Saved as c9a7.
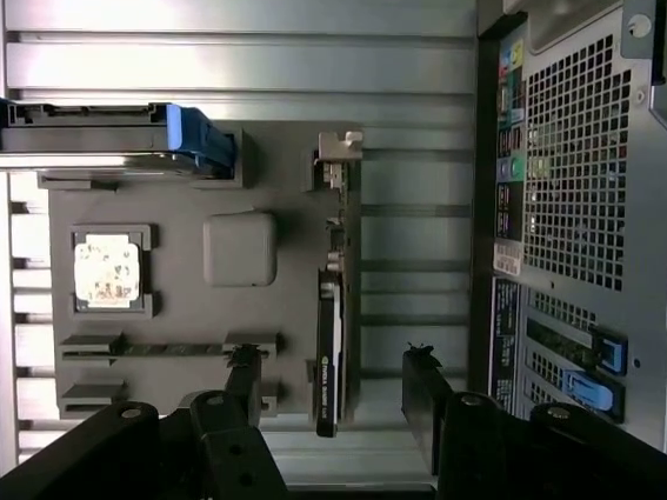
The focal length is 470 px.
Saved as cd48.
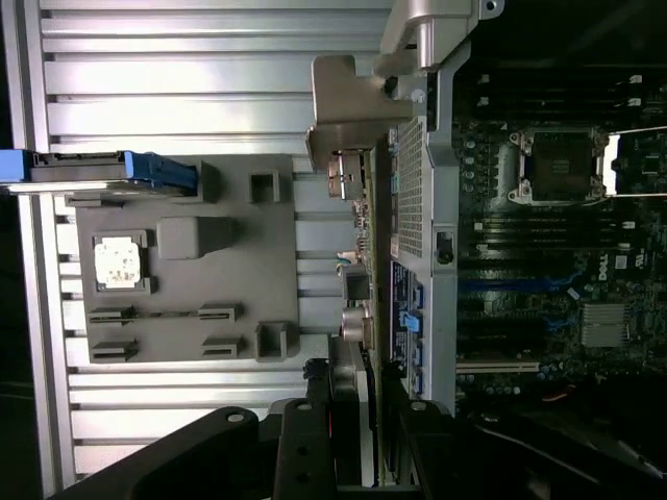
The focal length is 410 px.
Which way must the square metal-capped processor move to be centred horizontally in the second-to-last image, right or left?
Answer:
right
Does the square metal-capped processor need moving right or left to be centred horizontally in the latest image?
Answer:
left
